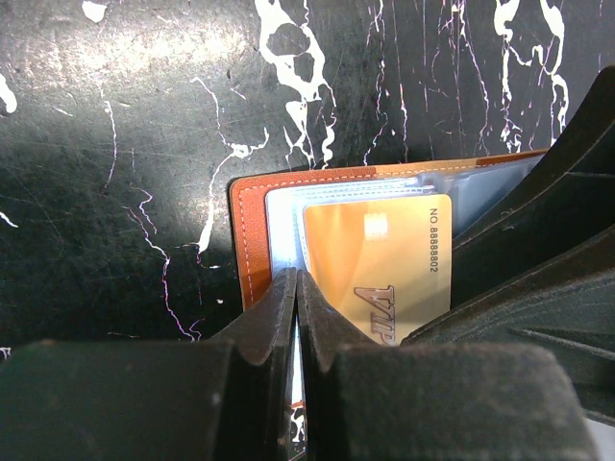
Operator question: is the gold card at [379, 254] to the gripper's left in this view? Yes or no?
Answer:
no
